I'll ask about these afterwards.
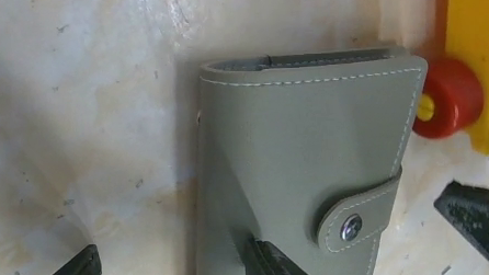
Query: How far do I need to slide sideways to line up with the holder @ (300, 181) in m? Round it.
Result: Right by 0.04 m
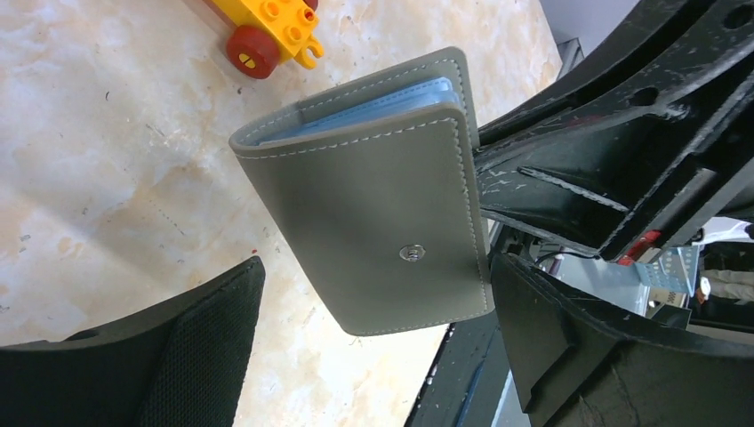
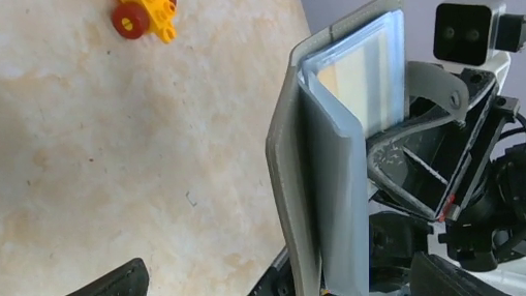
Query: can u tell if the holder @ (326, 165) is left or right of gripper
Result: Right
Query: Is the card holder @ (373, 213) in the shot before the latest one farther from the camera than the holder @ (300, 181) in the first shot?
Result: Nope
